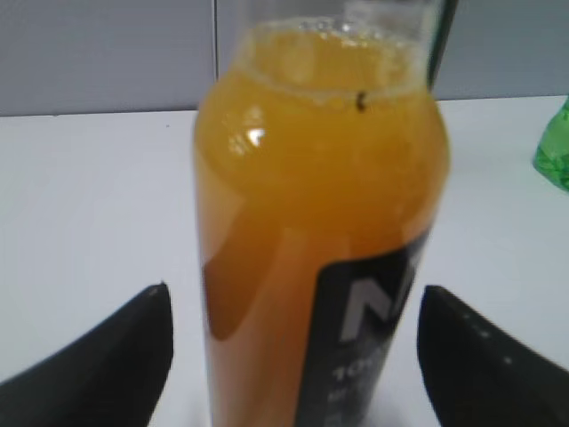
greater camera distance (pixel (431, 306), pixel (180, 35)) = Pixel (180, 35).
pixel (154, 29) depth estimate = 0.34 meters.
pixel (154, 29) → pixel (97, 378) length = 0.31 meters.
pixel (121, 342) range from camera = 0.09 meters.
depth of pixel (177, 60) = 0.35 meters.
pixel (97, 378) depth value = 0.08 meters.
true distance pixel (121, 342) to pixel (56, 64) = 0.32 meters.
